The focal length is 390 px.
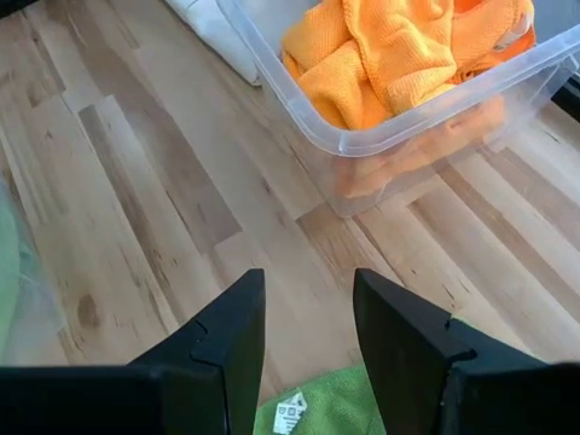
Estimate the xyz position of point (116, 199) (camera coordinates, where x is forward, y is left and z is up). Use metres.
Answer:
(0.381, 0.172, 0.017)

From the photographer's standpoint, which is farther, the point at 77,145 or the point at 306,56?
the point at 77,145

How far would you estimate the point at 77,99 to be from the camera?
0.441 meters

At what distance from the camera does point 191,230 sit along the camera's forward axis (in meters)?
0.362

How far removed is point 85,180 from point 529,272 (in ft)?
1.376

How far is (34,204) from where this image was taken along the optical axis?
38.7cm

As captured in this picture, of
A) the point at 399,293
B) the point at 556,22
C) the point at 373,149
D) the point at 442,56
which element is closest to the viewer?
the point at 399,293

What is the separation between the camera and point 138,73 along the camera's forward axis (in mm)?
450

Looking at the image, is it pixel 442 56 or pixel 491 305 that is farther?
pixel 491 305

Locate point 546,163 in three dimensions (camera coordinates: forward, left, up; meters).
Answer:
(0.362, -0.233, 0.049)

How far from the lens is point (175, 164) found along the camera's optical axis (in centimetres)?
39.3

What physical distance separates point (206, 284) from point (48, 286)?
148 mm

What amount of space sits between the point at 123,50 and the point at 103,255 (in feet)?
0.865

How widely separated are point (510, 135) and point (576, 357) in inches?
7.82

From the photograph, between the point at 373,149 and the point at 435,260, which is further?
the point at 435,260

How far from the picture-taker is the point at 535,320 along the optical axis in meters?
0.308

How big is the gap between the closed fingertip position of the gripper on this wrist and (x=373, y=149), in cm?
12.1

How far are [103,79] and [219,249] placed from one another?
0.265m

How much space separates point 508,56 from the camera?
11.39 inches

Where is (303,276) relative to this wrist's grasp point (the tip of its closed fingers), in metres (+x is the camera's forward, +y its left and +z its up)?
(0.227, -0.005, -0.031)

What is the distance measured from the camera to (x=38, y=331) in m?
0.332

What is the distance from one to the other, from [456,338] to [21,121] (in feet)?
1.690

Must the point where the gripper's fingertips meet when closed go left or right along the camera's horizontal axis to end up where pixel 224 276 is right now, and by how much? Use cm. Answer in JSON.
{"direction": "left", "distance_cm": 6.5}

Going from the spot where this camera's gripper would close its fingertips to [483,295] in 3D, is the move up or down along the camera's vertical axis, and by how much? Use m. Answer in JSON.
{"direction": "down", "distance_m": 0.044}

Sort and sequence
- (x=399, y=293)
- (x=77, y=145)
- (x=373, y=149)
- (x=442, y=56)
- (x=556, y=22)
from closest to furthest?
(x=399, y=293) → (x=373, y=149) → (x=442, y=56) → (x=556, y=22) → (x=77, y=145)

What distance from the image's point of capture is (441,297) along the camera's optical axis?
0.320 meters

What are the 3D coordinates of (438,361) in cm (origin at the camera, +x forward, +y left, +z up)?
(6.3, -2.3, -2.3)
